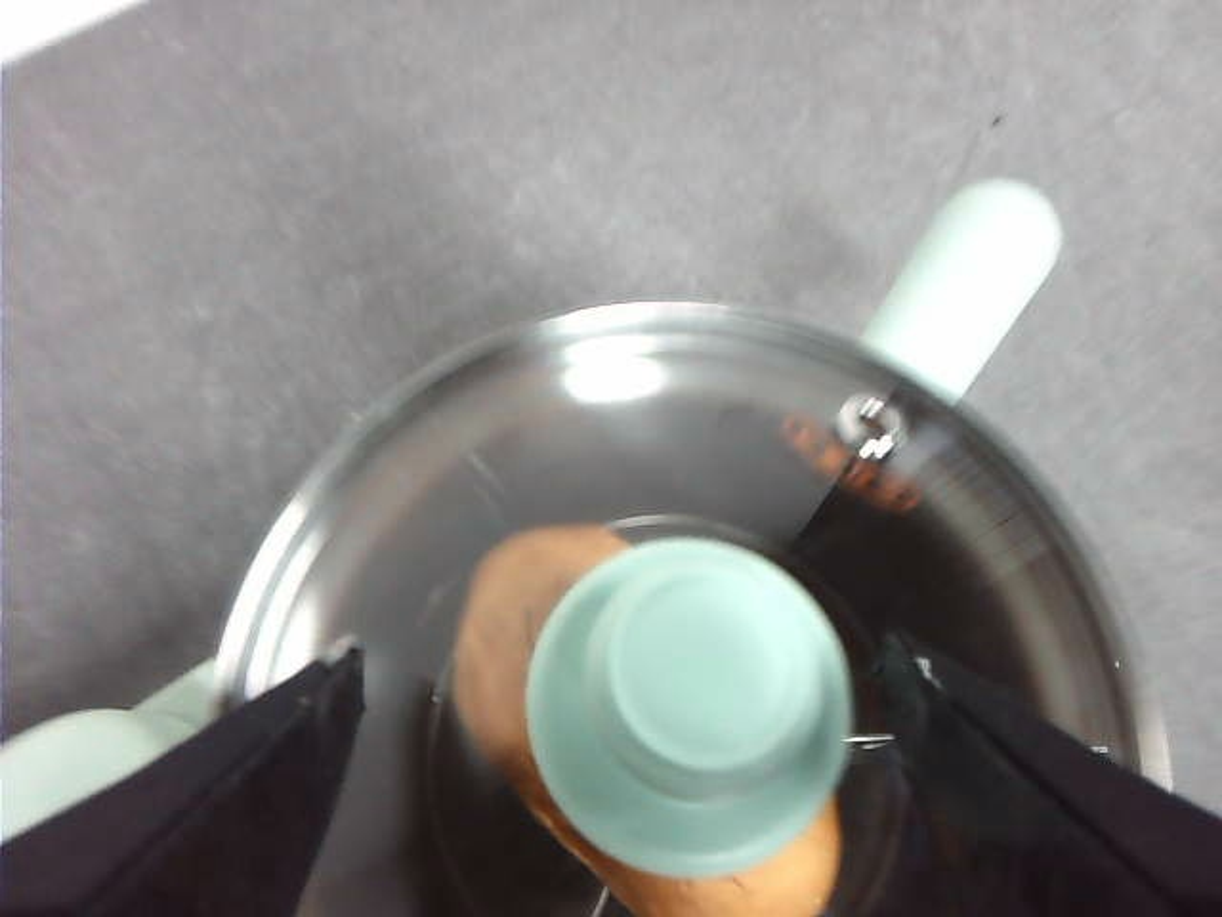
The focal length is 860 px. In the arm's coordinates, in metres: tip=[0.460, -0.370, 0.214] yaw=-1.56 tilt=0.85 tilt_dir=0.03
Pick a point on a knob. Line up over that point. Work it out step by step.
Knob: pixel (688, 700)
Going straight down, the gripper lands at: (632, 667)
Offset right in the picture: about 0.007 m
Offset up in the picture: about -0.007 m
Picture right, in the arm's axes = (cos(yaw), sin(yaw)) = (cos(-1.56), sin(-1.56)) = (0.011, -1.000)
Picture up, in the arm's axes = (-sin(yaw), cos(yaw)) = (1.000, 0.011)
Move = offset right * picture right + offset up * picture up = 0.007 * (0.011, -1.000) + (-0.007) * (1.000, 0.011) = (-0.007, -0.007) m
Goal = tip + move = (0.460, -0.370) + (-0.007, -0.007) = (0.453, -0.377) m
Distance to move = sqrt((-0.007)^2 + (-0.007)^2) = 0.010 m
Already lined up (within 0.02 m)? 0.010 < 0.02, so yes
